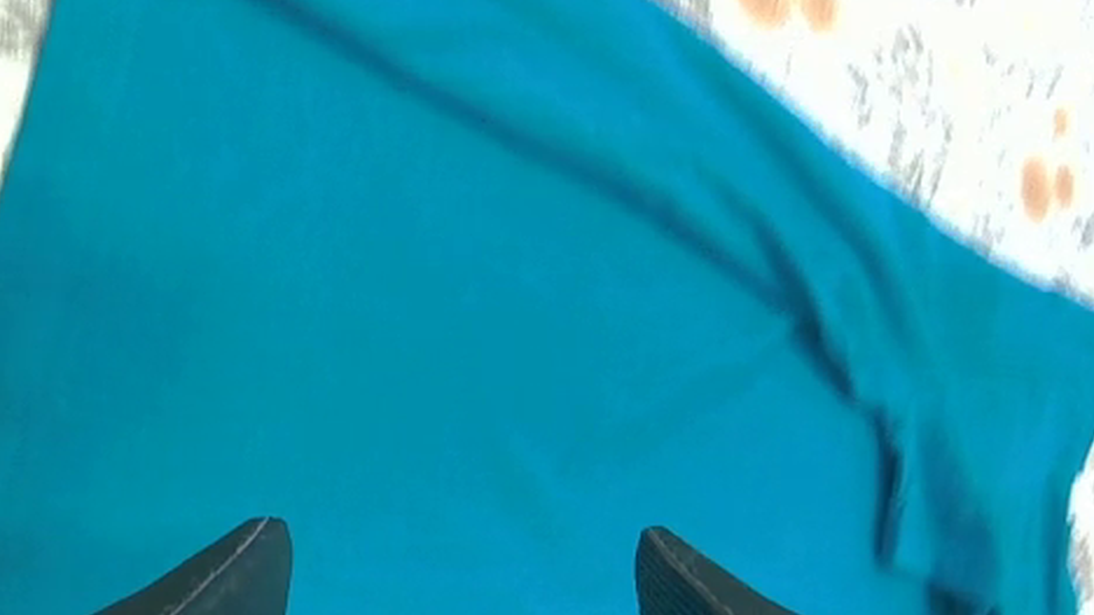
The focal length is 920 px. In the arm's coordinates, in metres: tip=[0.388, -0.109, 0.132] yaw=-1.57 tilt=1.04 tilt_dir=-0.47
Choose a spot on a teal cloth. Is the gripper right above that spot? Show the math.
Teal cloth: at (400, 246)
Where the gripper would land: (194, 501)
Error right in the image ≈ 0.062 m
Error up in the image ≈ 0.073 m
Image right, in the arm's axes = (cos(yaw), sin(yaw)) = (cos(-1.57), sin(-1.57)) = (0.001, -1.000)
Image up, in the arm's axes = (-sin(yaw), cos(yaw)) = (1.000, 0.001)
Move = error right × image right + error up × image up = 0.062 × (0.001, -1.000) + 0.073 × (1.000, 0.001) = (0.073, -0.062) m
Goal = tip + move = (0.388, -0.109) + (0.073, -0.062) = (0.461, -0.171) m
Distance to move = √(0.073² + (-0.062)²) = 0.096 m
Lined up (within 0.02 m)? 0.096 ≥ 0.02, so no
